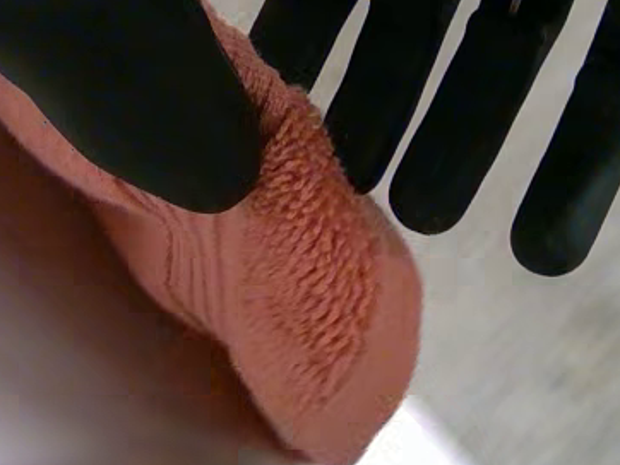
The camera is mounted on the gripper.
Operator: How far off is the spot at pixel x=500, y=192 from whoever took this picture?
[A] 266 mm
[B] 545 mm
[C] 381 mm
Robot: B
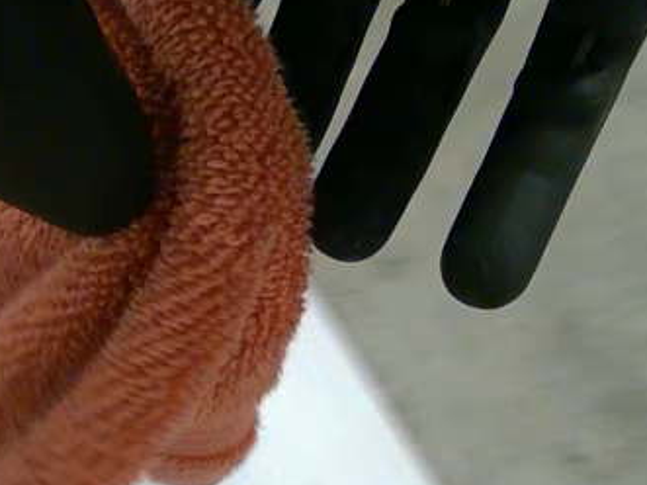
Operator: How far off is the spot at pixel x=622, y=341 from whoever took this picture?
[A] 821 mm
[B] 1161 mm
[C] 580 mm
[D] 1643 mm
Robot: C
